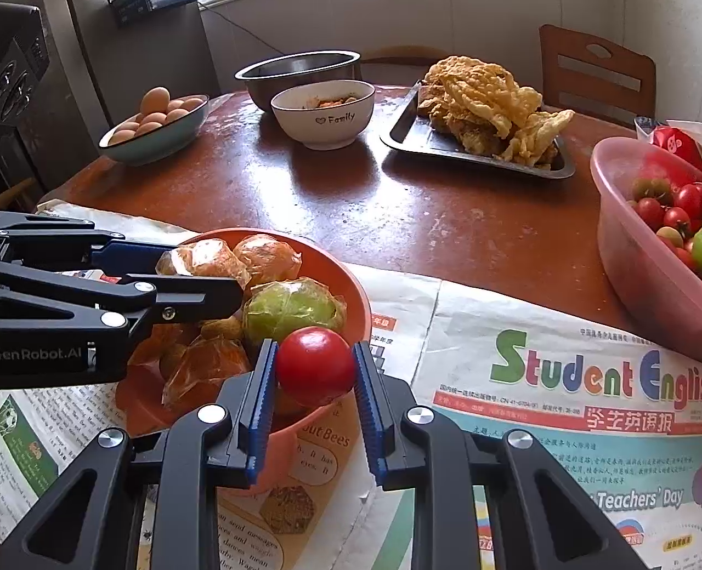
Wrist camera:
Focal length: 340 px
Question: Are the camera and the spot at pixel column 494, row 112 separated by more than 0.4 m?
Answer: No

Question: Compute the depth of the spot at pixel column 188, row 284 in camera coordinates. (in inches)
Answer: Its depth is about 5 in.

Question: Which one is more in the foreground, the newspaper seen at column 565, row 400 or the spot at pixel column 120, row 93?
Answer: That would be the newspaper seen at column 565, row 400.

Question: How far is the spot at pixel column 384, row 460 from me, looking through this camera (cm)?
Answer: About 7 cm.

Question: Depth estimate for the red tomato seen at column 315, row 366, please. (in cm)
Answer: That's 11 cm.

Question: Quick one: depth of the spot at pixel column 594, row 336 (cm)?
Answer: About 16 cm from the camera.

